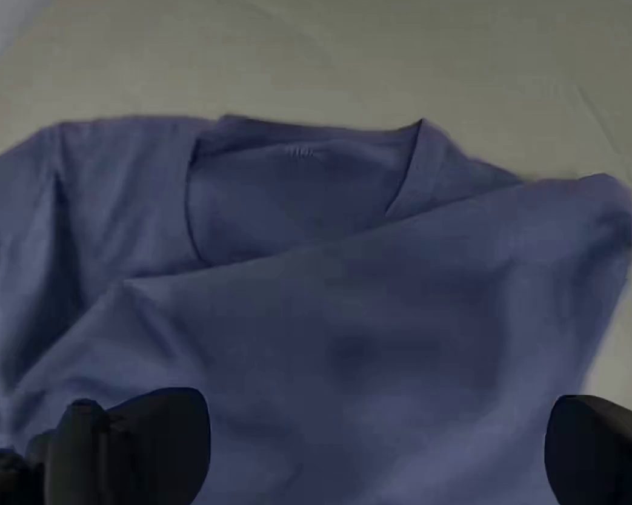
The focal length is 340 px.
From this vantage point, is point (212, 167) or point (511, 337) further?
point (212, 167)

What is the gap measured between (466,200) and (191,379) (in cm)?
17.5

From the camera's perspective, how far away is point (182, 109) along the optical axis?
22.3 cm

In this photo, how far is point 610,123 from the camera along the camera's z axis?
218 millimetres

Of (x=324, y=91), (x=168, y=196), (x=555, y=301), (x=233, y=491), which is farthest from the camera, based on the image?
(x=324, y=91)

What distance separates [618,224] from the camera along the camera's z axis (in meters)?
0.162

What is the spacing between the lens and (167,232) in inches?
7.29

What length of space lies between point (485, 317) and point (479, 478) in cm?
8.6

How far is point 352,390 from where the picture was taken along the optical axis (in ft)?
0.495

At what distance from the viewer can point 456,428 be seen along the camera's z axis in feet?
0.460

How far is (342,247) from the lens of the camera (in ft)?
0.582

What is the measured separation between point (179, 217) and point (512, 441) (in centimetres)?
21.6

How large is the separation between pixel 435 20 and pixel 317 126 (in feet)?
0.620

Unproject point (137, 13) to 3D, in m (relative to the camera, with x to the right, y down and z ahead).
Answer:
(-0.209, -0.252, 0.288)

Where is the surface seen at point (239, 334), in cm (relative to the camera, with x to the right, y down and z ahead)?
(-3.7, 3.9, 16.1)

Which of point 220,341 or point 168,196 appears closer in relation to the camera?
point 220,341

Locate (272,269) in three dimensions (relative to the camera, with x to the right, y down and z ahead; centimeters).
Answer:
(-2.2, 0.8, 17.4)

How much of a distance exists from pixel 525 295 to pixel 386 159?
0.111m

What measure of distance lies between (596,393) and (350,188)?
190 millimetres

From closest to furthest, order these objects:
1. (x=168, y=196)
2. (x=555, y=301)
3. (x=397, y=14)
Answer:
(x=555, y=301)
(x=168, y=196)
(x=397, y=14)

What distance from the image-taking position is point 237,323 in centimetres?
16.3

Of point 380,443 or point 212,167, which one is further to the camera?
point 212,167

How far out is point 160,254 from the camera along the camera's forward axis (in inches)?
7.15
